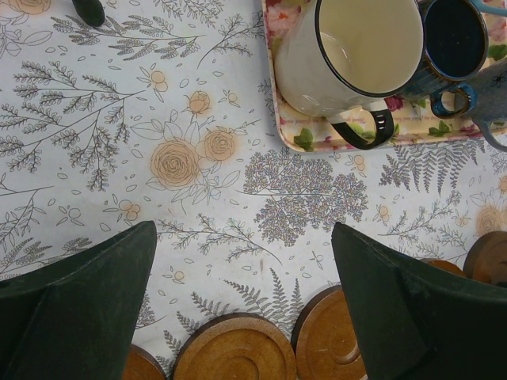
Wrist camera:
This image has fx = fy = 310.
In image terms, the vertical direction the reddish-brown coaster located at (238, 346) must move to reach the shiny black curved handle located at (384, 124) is up.
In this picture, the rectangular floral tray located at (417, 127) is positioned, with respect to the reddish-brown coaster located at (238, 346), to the right.
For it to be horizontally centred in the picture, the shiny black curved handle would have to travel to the left.
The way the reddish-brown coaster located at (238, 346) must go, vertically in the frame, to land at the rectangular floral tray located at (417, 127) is up.
